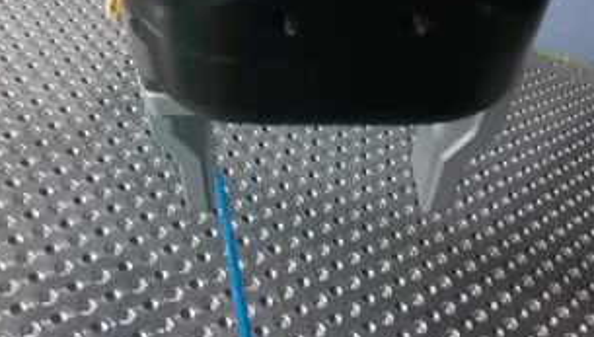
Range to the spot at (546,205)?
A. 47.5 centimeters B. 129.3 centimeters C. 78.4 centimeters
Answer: A.
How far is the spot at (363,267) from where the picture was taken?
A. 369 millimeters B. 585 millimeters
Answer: A.
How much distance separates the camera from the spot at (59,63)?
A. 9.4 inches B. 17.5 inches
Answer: B.
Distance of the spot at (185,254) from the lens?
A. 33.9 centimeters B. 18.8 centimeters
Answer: A.
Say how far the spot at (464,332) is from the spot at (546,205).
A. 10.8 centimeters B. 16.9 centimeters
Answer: B.
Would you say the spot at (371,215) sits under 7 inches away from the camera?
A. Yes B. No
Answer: B.
